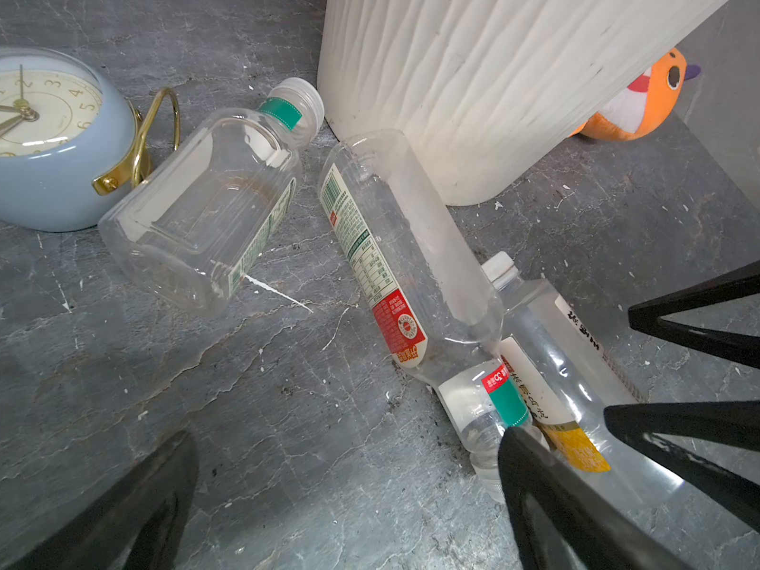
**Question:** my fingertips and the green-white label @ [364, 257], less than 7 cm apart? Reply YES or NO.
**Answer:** NO

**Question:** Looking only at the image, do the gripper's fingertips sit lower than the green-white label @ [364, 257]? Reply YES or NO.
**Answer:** YES

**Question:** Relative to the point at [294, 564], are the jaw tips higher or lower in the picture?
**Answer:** higher

